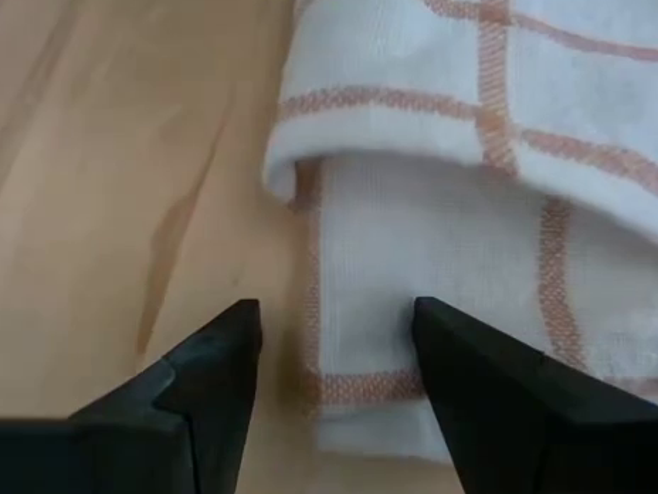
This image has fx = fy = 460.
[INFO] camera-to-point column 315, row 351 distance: 105mm
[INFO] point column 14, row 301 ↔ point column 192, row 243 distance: 41mm
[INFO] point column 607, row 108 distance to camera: 120mm
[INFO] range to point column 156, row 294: 103mm
